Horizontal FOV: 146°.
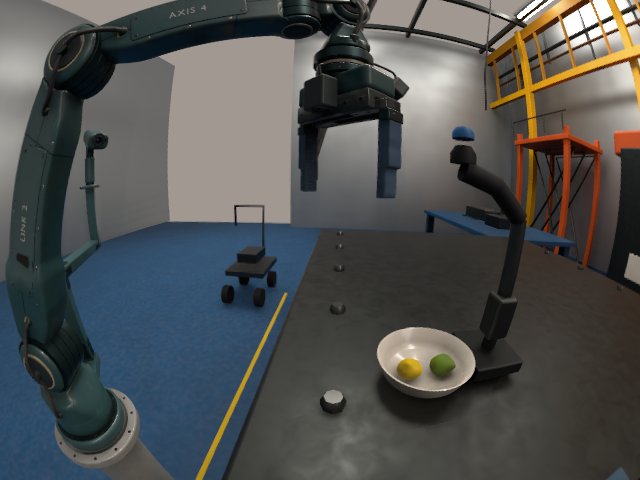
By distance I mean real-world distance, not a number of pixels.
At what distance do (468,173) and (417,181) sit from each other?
21.391 ft

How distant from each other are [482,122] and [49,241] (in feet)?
26.614

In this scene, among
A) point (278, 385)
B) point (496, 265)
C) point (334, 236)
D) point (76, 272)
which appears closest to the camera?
point (278, 385)

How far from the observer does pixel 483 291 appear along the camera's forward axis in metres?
0.759

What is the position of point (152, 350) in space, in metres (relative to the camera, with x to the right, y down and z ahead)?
(-1.353, 0.893, 1.575)

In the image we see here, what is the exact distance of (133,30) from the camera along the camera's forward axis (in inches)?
5.28

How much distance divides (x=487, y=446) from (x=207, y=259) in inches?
166.90

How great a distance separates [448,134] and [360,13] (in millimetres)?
7122

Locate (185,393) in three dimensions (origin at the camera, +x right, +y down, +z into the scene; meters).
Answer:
(-0.861, 0.983, 1.235)

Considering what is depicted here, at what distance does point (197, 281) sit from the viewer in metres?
2.998

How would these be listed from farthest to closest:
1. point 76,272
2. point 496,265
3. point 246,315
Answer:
point 76,272
point 246,315
point 496,265

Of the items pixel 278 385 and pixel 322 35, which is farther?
pixel 322 35

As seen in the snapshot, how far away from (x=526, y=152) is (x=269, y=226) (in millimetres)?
7609

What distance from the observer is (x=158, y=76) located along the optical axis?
5857 millimetres

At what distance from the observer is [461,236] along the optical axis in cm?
166.9

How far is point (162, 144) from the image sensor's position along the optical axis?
22.768ft

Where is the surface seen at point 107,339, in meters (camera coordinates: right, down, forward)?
(-1.901, 0.890, 1.548)

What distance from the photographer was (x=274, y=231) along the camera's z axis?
6163 millimetres

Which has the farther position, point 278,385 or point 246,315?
point 246,315

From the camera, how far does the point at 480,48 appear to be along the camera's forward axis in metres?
4.661

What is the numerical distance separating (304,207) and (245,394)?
5.628m

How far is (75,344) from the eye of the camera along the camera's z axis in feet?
0.671
